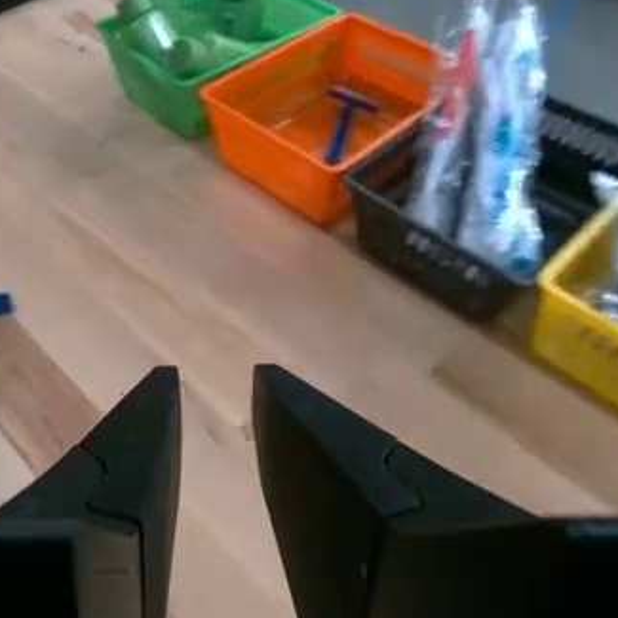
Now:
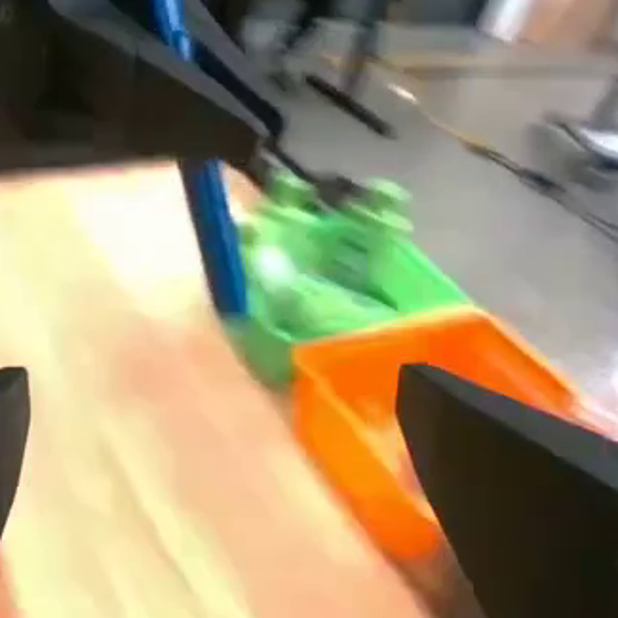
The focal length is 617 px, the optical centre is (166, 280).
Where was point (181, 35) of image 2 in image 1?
moved
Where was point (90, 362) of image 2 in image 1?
[36, 168]
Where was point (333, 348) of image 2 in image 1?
[231, 80]
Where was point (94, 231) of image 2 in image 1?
[4, 68]
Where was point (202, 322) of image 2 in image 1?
[123, 109]
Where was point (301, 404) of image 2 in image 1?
[221, 136]
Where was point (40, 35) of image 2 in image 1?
moved
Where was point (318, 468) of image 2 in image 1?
[248, 184]
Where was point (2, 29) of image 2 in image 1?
moved
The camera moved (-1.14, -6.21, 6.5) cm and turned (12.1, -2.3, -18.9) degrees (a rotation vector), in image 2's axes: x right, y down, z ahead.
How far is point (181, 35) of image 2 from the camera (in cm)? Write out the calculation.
Same point in image 1: it moved, so can't triangulate
Estimated depth ≈ 14.9 cm
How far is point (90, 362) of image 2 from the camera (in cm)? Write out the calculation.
Same point in image 1: (36, 168)
Lens distortion: small
Corrected for the turn = (36, 168) rotated by (-12.1, 2.3, 18.9) degrees = (85, 267)
Parallax in y = 267 − 362 = -95 px
Pixels from centre = 267 − 280 = -13 px
Depth = (focal length × move down − pixels from centre × move ahead) ÷ parallax = (617 × (-6.21) − (-13) × 6.5) ÷ (-95) = (-3831.57 − (-84.5)) ÷ (-95) = -3747.07 ÷ (-95) = 39.4 cm
